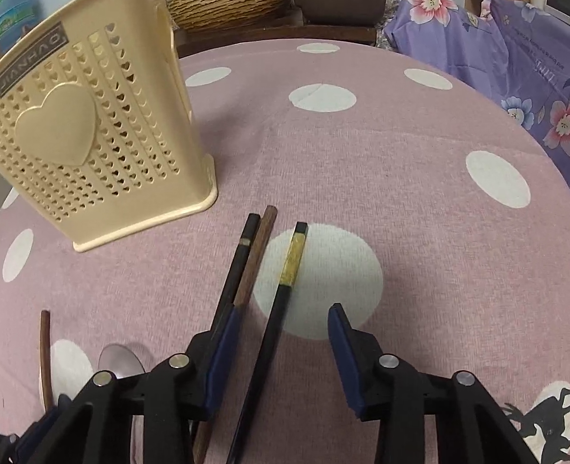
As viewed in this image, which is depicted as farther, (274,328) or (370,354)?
(274,328)

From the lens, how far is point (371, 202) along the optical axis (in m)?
0.17

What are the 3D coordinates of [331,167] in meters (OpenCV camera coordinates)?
(0.034, -0.047, 0.189)

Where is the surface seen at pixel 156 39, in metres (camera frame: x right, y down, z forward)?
(-0.058, -0.088, 0.087)

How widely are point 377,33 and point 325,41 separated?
221 mm

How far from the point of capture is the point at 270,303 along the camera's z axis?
0.443 ft

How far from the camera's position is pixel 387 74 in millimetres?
289

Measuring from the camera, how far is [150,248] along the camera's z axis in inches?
6.44

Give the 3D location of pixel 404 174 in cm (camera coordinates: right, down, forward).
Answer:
(8.7, -4.3, 17.9)

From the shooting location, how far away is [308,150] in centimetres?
20.3

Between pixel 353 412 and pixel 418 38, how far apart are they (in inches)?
27.77

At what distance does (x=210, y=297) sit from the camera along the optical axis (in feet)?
0.46

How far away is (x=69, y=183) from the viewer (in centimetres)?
12.4

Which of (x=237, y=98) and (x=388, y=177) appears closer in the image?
(x=388, y=177)

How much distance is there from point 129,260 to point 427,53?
693 mm

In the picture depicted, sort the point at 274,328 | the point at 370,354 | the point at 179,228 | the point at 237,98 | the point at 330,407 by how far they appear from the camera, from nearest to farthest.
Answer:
the point at 370,354, the point at 330,407, the point at 274,328, the point at 179,228, the point at 237,98

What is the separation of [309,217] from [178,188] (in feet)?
0.28

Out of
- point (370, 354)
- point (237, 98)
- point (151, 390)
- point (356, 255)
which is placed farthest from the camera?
point (237, 98)

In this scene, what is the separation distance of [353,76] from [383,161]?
0.17 meters

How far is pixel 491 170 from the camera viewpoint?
177mm

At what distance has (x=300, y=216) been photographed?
166 mm

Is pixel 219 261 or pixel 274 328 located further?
pixel 219 261

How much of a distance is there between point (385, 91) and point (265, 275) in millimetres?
250
